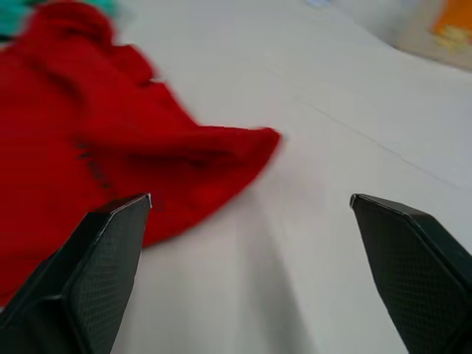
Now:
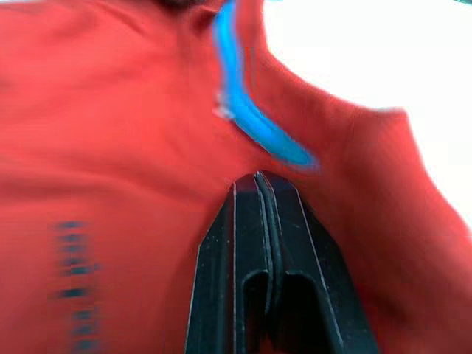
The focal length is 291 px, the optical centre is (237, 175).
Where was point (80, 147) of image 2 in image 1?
out of view
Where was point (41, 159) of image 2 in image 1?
out of view
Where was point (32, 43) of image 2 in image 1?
out of view
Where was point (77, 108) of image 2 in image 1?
out of view
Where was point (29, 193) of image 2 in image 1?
out of view
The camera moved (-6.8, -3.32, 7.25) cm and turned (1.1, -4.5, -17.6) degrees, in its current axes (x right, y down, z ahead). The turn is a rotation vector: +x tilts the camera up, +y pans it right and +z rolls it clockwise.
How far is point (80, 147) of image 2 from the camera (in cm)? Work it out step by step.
Match in image 1: out of view, so can't triangulate
Estimated depth ≈ 10.1 cm
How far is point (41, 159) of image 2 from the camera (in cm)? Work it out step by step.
Match in image 1: out of view, so can't triangulate
Estimated depth ≈ 9.7 cm
